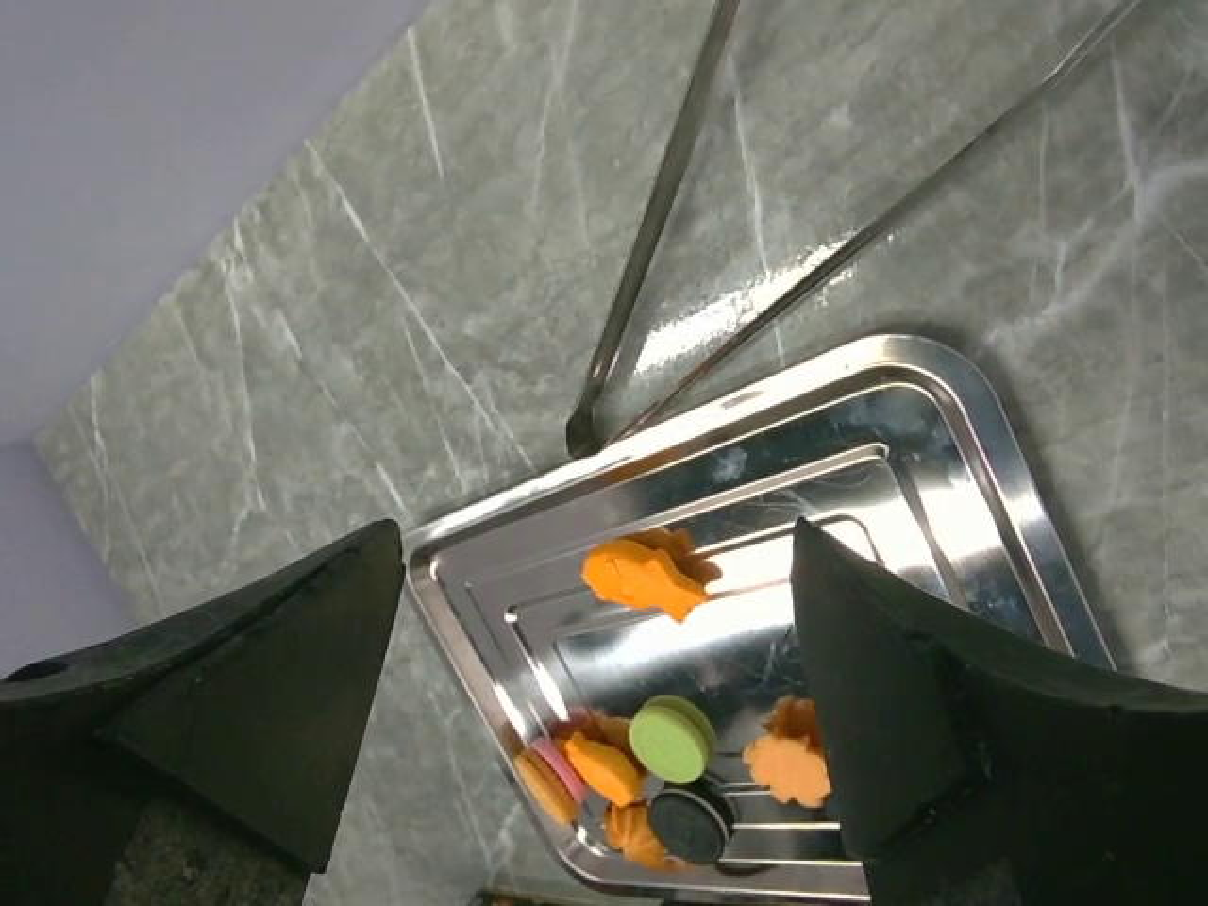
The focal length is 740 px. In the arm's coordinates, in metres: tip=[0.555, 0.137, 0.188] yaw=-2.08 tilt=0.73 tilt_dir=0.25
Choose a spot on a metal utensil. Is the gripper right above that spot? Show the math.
Metal utensil: pixel (580, 425)
Where the gripper would land: (832, 365)
Gap right in the image ~ -0.111 m
Gap up in the image ~ -0.043 m
Image right, in the arm's axes = (cos(yaw), sin(yaw)) = (cos(-2.08), sin(-2.08)) = (-0.487, -0.873)
Image up, in the arm's axes = (-sin(yaw), cos(yaw)) = (0.873, -0.487)
Move = gap right * image right + gap up * image up = -0.111 * (-0.487, -0.873) + (-0.043) * (0.873, -0.487) = (0.017, 0.118) m
Target = tip + move = (0.555, 0.137) + (0.017, 0.118) = (0.572, 0.255) m
Length of the move = sqrt(0.017**2 + 0.118**2) = 0.119 m
Lined up (within 0.02 m)? 0.119 >= 0.02, so no
